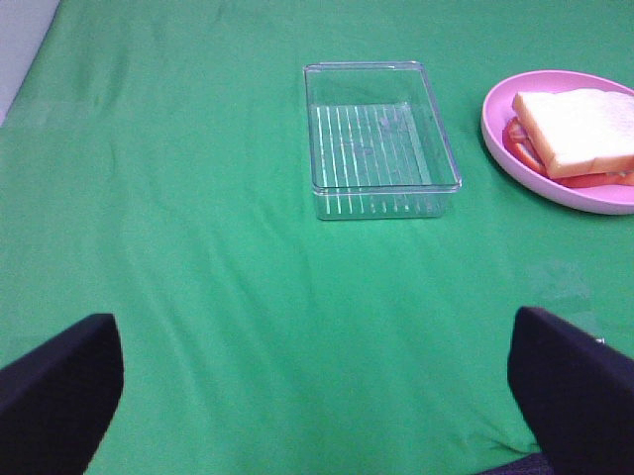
distance from camera to the surface at [452, 300]? In centimetres, please.
41.2 centimeters
Determine the distance from the surface at [399, 247] to the surface at [452, 300]. In centimetres, please.
6.5 centimeters
Give the depth of the surface at [295, 425] relative to the camera. In centimetres, please.
34.4 centimeters
